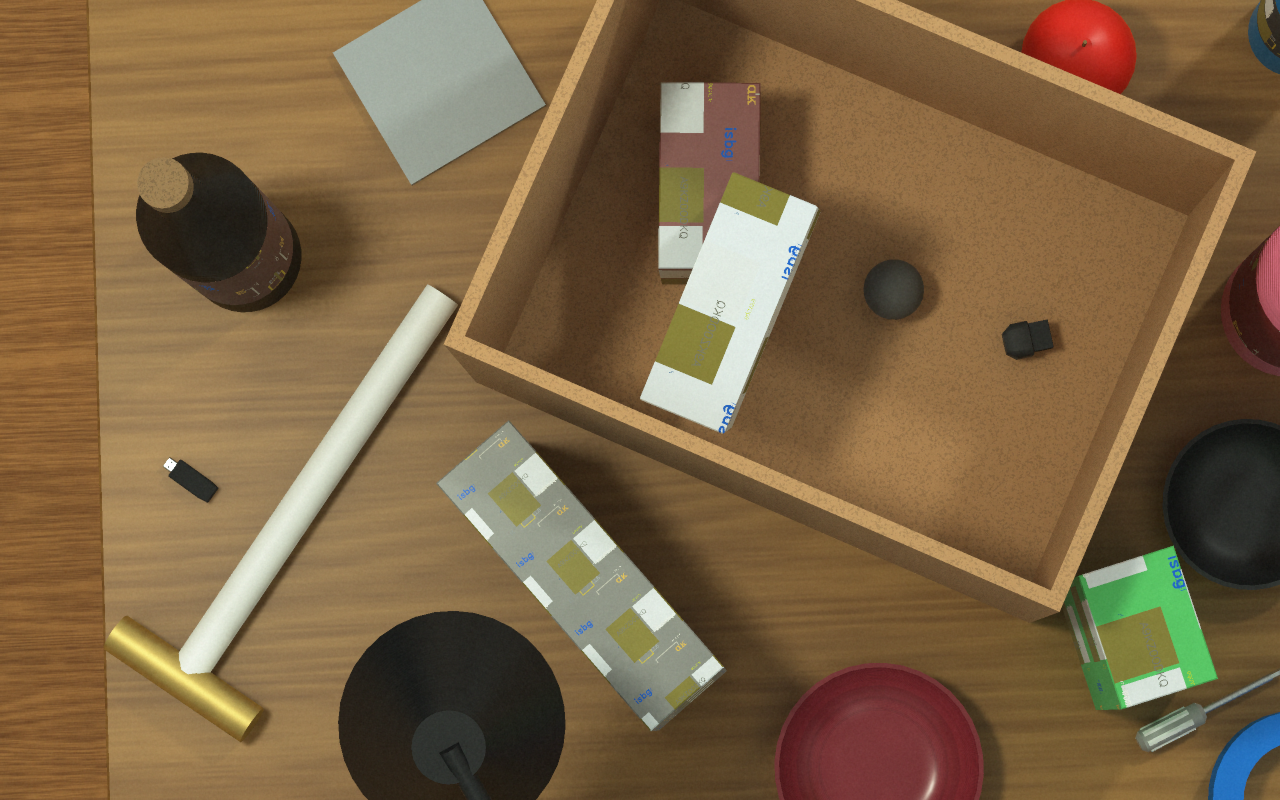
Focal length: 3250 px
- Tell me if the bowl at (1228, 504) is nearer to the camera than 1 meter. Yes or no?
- no
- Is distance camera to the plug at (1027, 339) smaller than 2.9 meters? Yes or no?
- yes
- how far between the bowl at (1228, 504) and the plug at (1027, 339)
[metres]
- 0.17 meters
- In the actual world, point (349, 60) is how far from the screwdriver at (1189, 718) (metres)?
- 0.71 meters
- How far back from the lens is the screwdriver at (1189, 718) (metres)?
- 2.12 meters
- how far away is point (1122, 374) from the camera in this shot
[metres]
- 2.13 meters
